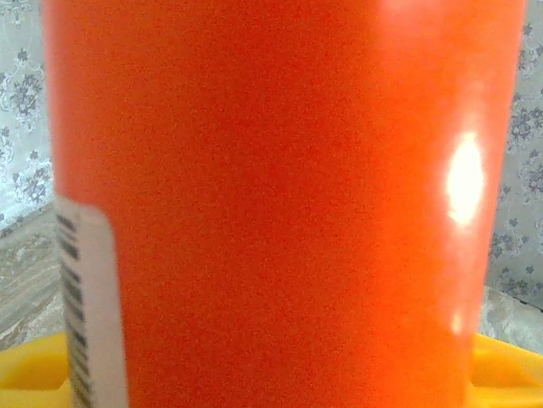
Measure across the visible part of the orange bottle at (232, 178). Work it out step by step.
Physical span ~ 5.5 cm
Opposite edges: (55, 178), (497, 178)
Span in the image = 497 - 55 = 442 px
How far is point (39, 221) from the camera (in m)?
0.537
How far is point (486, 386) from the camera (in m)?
0.068
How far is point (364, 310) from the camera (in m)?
0.047
